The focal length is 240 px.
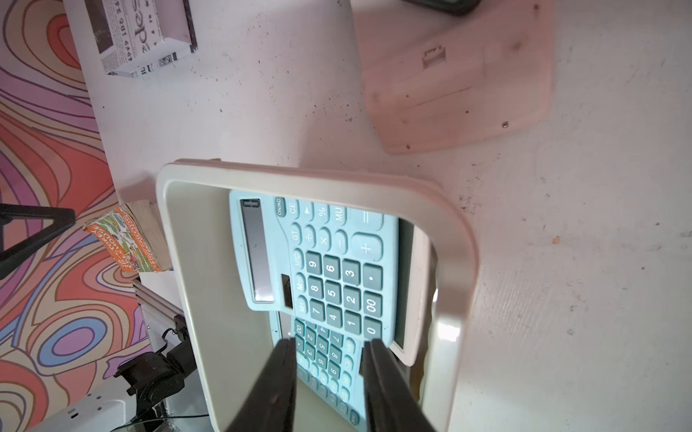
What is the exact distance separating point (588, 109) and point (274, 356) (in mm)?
239

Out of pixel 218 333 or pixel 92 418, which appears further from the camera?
pixel 92 418

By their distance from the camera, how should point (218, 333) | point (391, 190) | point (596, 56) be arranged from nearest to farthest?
point (391, 190)
point (596, 56)
point (218, 333)

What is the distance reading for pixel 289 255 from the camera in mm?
220

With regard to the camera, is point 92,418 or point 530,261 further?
point 92,418

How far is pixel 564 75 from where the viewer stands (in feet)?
0.55

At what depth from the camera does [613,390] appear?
0.20 m

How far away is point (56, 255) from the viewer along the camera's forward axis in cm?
54.3

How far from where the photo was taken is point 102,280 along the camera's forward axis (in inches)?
24.49

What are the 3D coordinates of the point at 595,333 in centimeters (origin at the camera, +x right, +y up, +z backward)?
(21.2, -8.9, -19.5)

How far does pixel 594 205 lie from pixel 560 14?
0.408 ft

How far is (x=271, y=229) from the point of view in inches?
8.73

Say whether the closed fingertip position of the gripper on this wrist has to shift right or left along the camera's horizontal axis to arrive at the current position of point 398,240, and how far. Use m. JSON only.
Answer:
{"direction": "right", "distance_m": 0.045}

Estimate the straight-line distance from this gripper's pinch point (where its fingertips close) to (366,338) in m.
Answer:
0.12

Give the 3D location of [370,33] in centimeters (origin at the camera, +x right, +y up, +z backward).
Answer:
(2.9, 13.6, -19.4)

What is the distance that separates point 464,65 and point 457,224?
4.71 inches

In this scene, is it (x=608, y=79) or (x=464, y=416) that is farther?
(x=464, y=416)

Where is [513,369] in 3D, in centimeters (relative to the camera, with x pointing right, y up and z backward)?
(17.5, -14.0, -23.5)

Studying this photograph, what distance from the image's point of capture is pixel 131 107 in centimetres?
44.1

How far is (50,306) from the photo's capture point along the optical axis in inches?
21.48

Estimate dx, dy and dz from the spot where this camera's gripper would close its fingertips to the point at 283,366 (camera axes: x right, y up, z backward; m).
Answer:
(-0.017, 0.006, 0.017)

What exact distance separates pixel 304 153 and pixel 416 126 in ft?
0.44

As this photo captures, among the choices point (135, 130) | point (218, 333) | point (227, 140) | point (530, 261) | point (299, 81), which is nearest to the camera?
point (530, 261)

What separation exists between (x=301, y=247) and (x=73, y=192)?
659 millimetres

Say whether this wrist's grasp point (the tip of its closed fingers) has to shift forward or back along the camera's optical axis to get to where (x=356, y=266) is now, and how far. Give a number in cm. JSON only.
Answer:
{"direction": "forward", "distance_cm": 9.3}

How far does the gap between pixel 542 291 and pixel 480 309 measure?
5.2 cm

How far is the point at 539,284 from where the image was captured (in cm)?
20.6
